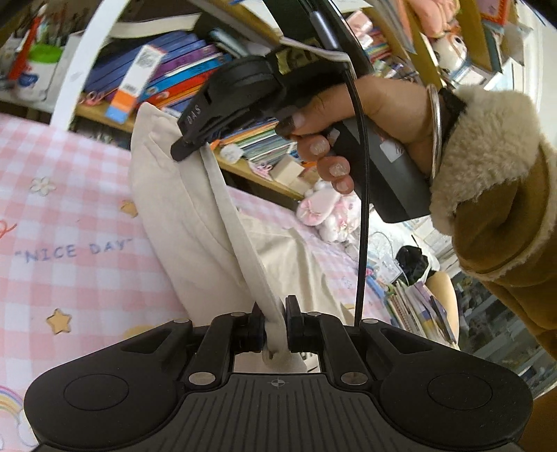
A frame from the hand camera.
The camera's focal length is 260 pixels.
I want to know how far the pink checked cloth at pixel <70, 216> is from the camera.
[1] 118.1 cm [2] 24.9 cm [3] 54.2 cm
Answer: [2]
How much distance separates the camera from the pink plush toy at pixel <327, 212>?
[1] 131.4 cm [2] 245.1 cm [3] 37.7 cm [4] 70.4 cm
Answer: [4]
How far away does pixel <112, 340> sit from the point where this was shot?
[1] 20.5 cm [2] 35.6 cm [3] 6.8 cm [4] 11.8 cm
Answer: [1]
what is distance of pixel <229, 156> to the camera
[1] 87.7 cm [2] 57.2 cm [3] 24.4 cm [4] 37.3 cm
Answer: [2]
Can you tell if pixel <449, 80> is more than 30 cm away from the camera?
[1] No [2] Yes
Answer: [2]
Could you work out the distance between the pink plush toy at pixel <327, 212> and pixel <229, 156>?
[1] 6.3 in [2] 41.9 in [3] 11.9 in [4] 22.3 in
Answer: [3]
